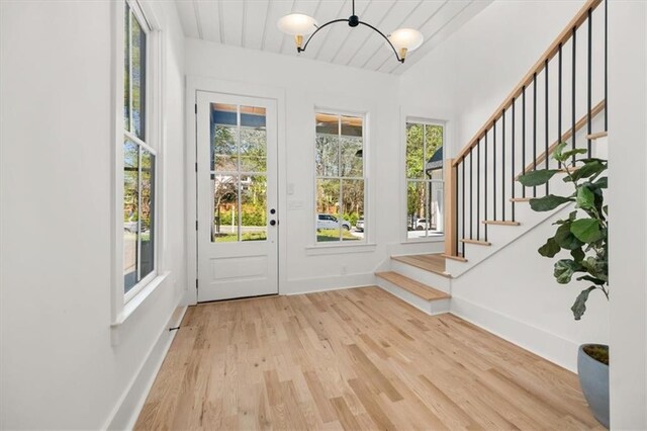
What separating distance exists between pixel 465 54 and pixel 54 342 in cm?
527

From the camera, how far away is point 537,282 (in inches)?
83.0

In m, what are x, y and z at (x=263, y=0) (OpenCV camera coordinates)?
(-0.55, -1.97, 2.63)

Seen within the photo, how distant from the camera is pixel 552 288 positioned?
2.01 metres

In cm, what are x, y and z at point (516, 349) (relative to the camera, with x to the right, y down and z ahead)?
(146, 101, 218)

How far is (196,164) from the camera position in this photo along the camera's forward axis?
3252 millimetres

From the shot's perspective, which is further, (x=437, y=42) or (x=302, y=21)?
(x=437, y=42)

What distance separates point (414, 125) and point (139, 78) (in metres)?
3.57

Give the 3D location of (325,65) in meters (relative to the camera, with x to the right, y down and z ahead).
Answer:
(0.02, -1.95, 3.74)

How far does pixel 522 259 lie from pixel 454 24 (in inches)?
95.8

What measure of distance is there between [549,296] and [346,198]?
2.41m

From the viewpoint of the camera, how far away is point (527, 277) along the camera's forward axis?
7.14 ft

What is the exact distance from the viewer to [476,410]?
1540 millimetres

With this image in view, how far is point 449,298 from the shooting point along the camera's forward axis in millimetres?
2934

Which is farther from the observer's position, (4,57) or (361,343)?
(361,343)

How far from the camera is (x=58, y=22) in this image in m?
0.92

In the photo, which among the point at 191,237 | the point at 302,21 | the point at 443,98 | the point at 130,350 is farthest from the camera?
the point at 443,98

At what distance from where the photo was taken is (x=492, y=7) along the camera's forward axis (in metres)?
3.85

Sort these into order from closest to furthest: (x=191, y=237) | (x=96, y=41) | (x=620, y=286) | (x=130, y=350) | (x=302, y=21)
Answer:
1. (x=620, y=286)
2. (x=96, y=41)
3. (x=130, y=350)
4. (x=302, y=21)
5. (x=191, y=237)

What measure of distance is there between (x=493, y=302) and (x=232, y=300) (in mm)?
2690

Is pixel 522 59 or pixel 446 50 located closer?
pixel 522 59

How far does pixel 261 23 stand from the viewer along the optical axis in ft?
9.68

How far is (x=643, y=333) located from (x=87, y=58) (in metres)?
2.12
